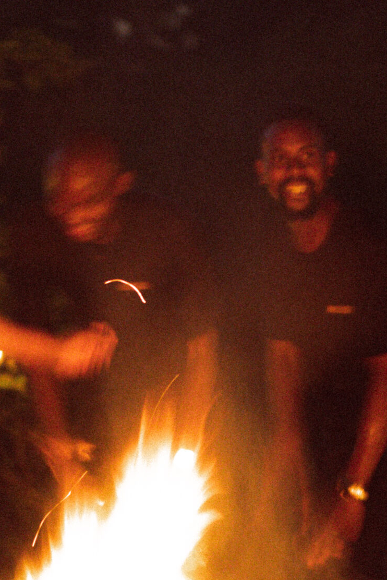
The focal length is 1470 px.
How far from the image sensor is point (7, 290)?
6.86 m

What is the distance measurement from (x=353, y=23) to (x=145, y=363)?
8.18 metres

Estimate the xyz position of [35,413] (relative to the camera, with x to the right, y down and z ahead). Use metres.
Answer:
(-0.52, 0.41, 4.79)

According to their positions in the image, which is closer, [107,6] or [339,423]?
[339,423]

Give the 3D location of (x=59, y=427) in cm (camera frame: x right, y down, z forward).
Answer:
(-42, 43, 454)

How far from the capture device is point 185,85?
454 inches

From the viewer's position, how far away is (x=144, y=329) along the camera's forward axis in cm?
453

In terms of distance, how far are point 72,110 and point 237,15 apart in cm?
576

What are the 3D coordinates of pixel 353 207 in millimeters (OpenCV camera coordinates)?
(496, -254, 4612)

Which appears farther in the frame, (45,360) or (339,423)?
(339,423)

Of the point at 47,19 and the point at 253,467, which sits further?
the point at 47,19

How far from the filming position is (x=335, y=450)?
15.2 feet

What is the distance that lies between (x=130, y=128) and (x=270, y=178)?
6.38 m

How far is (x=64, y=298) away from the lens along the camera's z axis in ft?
22.3

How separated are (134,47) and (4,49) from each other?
6.32m

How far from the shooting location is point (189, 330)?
14.9 ft

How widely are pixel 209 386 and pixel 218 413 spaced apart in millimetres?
295

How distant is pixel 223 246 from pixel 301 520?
564 centimetres

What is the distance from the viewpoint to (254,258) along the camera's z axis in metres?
4.81

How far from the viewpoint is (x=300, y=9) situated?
13.4 metres

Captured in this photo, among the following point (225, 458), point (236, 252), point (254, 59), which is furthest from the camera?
point (254, 59)

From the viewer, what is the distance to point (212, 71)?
1212cm

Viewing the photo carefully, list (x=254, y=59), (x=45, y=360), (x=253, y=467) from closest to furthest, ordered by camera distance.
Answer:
1. (x=45, y=360)
2. (x=253, y=467)
3. (x=254, y=59)
